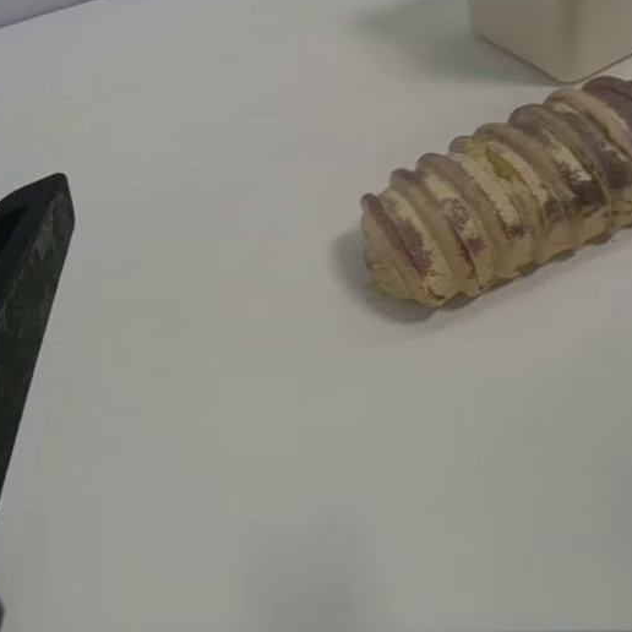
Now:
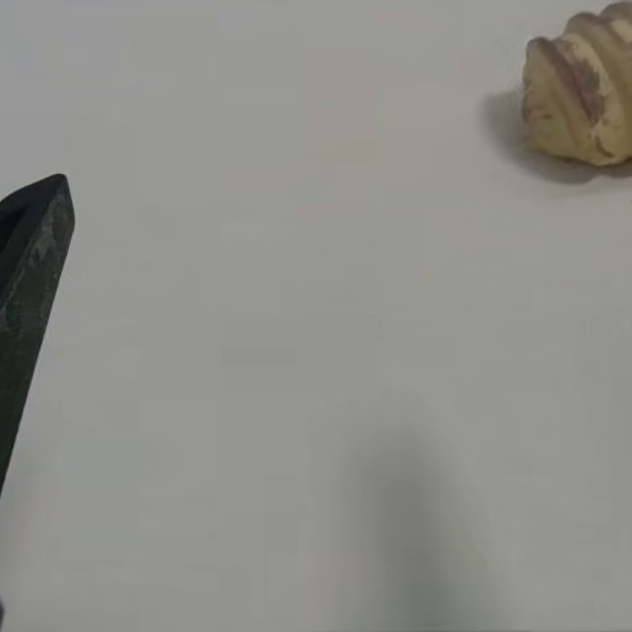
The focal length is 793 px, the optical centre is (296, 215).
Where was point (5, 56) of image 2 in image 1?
out of view
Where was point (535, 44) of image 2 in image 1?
[366, 201]
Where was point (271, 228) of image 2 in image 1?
[165, 410]
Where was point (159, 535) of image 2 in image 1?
out of view
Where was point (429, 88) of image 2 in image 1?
[285, 236]
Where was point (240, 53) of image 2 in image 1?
[111, 216]
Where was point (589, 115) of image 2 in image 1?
[418, 270]
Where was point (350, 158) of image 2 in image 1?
[226, 322]
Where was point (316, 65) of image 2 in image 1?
[182, 222]
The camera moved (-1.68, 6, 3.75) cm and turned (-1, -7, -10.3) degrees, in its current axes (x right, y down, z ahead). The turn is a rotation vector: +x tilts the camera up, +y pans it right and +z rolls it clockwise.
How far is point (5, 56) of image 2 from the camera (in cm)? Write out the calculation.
In image 1: out of view, so can't triangulate
Estimated depth ≈ 42.7 cm
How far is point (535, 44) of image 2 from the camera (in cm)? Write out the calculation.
In image 1: (366, 201)
Lens distortion: small
With the camera's turn undone = (366, 201) rotated by (1, 7, 10.3) degrees = (467, 209)
Parallax in y = 209 − 44 = 165 px
Pixels from centre = 209 − 215 = -6 px
Depth = (focal length × move down − pixels from centre × move ahead) / parallax = (793 × 6 − (-6) × 3.75) / 165 = (4758 − (-22.5)) / 165 = 4780.5 / 165 = 29.0 cm
